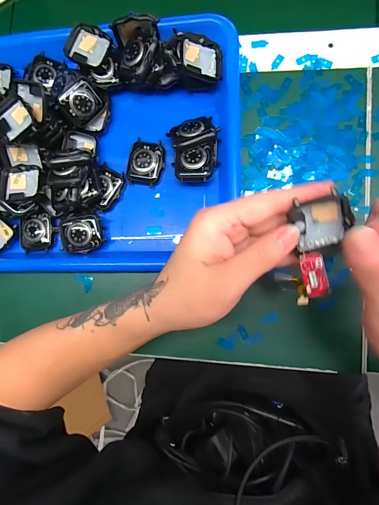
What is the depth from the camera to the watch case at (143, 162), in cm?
29.0
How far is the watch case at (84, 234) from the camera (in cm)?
28.7
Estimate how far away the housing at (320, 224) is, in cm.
18.4
